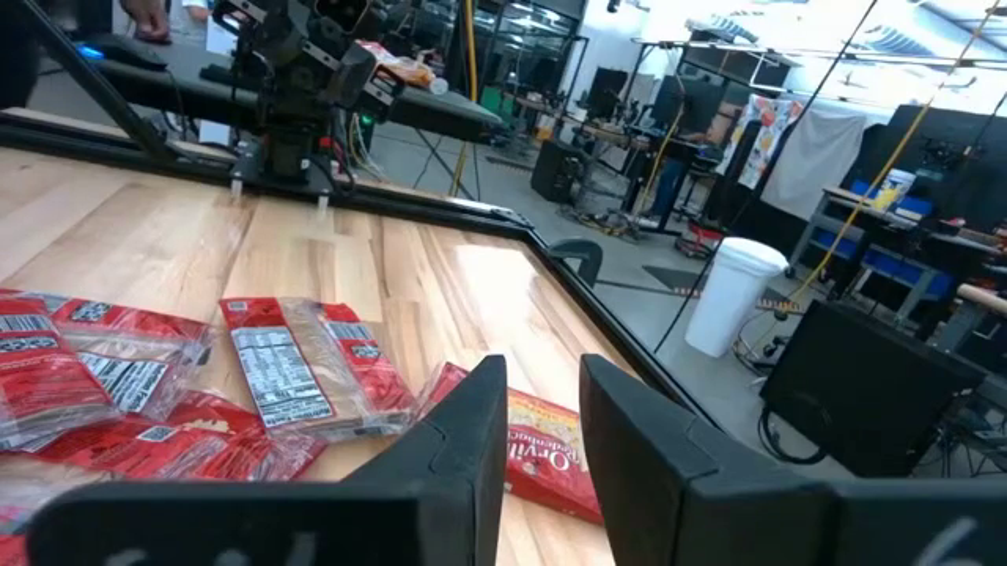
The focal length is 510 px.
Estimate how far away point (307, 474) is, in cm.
28.9
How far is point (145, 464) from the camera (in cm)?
24.6
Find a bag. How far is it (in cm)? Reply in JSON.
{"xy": [331, 392], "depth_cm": 34.7}
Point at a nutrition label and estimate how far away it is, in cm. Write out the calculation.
Location: (291, 401)
Endpoints: (250, 385), (306, 363)
Apparent size = √((306 - 250)² + (385 - 363)²) = 60 px
True size ≈ 4.0 cm
Distance = focal length × true size / apparent size = 510 × 4.0 / 60 = 34.0 cm
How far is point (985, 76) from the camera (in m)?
3.76
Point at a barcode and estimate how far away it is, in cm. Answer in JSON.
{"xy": [25, 321], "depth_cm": 30.6}
